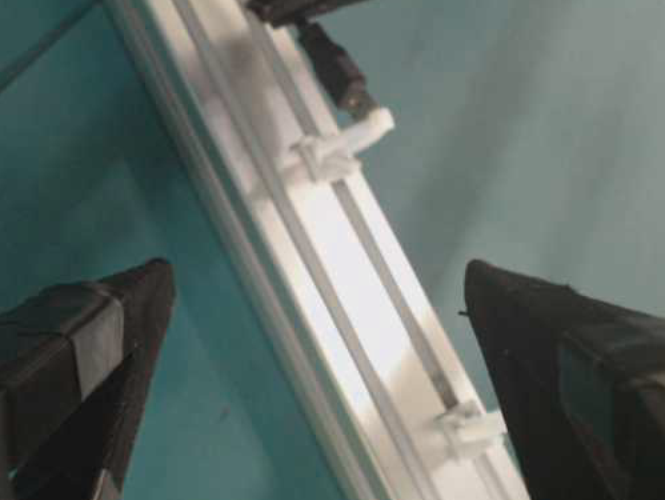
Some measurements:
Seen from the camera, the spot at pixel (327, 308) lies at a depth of 12.6 inches.
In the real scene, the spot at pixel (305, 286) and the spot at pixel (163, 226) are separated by 2.4 inches, point to point.
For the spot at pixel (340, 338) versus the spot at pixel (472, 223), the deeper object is the spot at pixel (472, 223).
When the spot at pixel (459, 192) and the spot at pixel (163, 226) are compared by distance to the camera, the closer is the spot at pixel (163, 226).
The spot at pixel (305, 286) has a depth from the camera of 12.4 inches.
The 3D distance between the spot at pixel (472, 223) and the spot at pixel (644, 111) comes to 7.3 inches.
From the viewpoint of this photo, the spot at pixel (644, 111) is 20.7 inches away.
